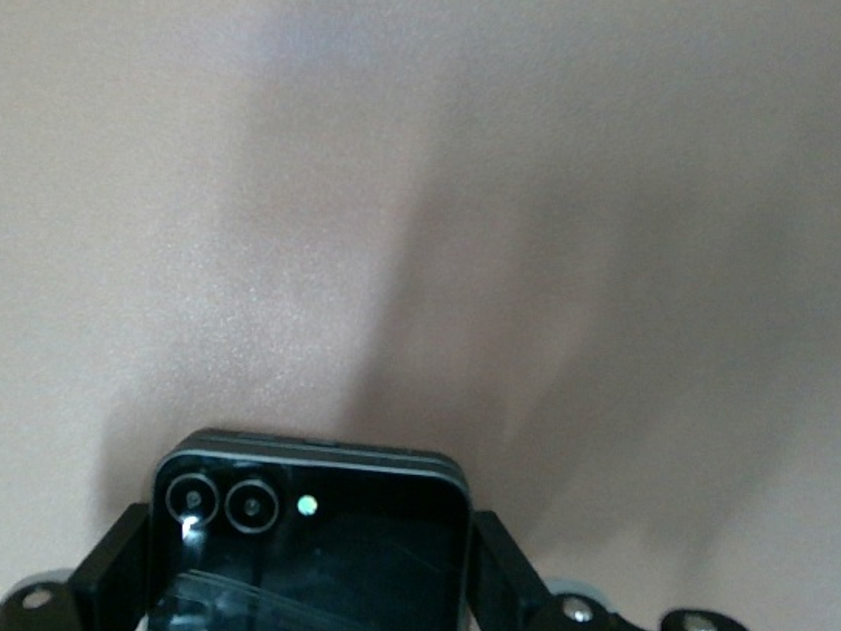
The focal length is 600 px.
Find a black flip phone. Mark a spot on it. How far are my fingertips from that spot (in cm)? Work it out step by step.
Where the fingertips would meet: at (318, 528), depth ≈ 16.4 cm
Black flip phone: at (311, 559), depth ≈ 13.4 cm
Ahead = object depth - fingertip depth = 13.4 - 16.4 = -3.0 cm
Right of the fingertips ≈ 0.0 cm
Down from the fingertips ≈ -0.4 cm
Distance = sqrt(ahead^2 + right^2 + down^2) = sqrt((-3.0)^2 + 0.0^2 + (-0.4)^2) = 3.0 cm
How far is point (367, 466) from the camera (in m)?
0.134
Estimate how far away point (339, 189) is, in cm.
14.3
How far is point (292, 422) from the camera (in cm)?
14.8
